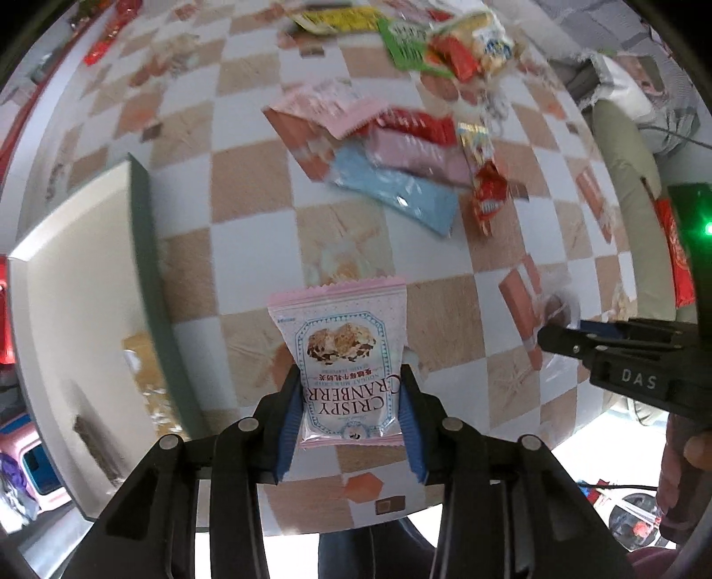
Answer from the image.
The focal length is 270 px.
When you look at this photo, can you tell me which of the two, the spot at pixel (357, 295) or the spot at pixel (190, 358), is positioned farther away from the camera that took it? Answer in JSON.
Answer: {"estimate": "spot at pixel (190, 358)"}
How far does the pink packet at (342, 356) sit from the spot at pixel (290, 495), in centimeters? Answer in JSON.
Answer: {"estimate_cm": 16.4}
Going by depth from the camera, is the spot at pixel (277, 221) the nearer one relative to the pink packet at (342, 356)? Answer in JSON.
Answer: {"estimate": false}
how about the spot at pixel (345, 238), is it farther than 10 cm from the camera
Answer in JSON.
Answer: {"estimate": true}
Could you check if the spot at pixel (515, 327) is closer to the camera than 9.2 cm? Answer in JSON.
Answer: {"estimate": false}
What depth would a depth sensor at the camera report for the spot at pixel (290, 495), in centimeters? Answer in JSON.
Answer: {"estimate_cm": 18.5}
